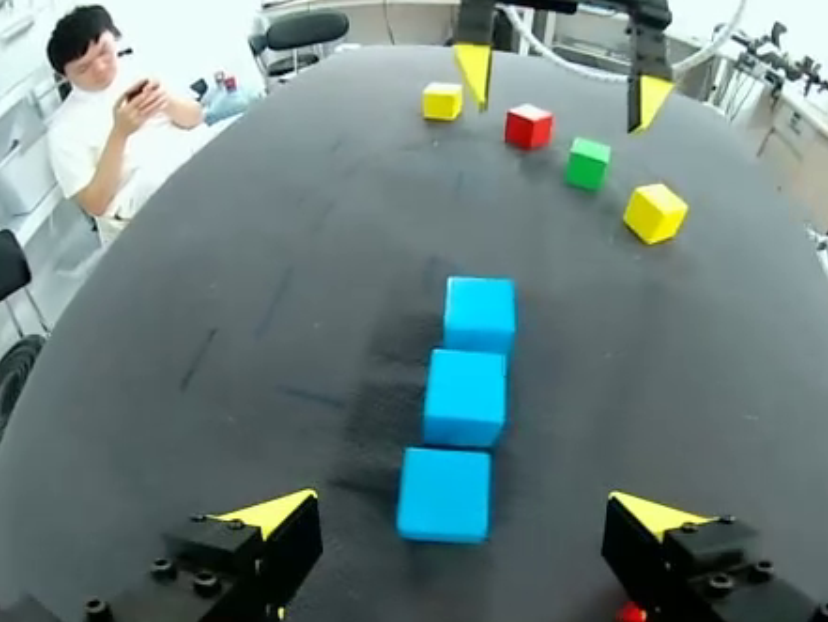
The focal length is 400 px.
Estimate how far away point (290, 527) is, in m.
0.084
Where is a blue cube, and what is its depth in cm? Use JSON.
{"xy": [445, 482], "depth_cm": 13.2}
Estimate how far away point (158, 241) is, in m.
0.239
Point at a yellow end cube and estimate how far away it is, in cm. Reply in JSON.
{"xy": [658, 213], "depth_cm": 23.1}
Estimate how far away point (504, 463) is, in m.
0.167
